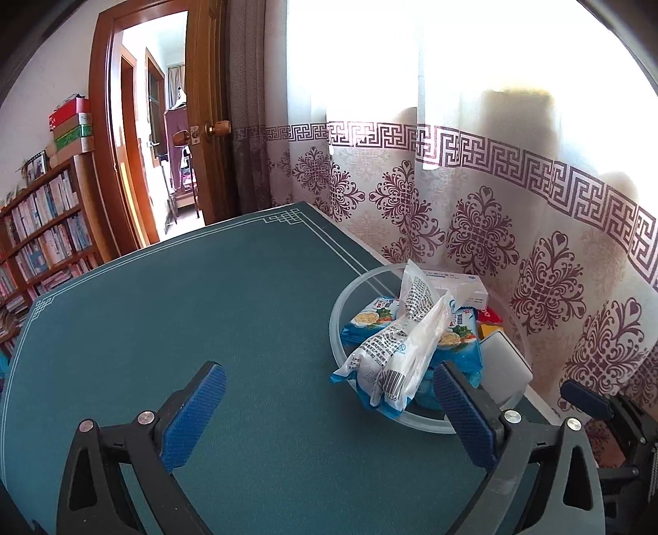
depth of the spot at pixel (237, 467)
About 16.3 cm

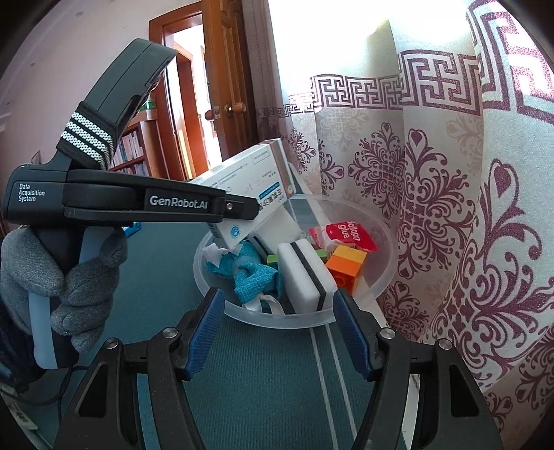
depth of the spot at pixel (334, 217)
About 30.7 cm

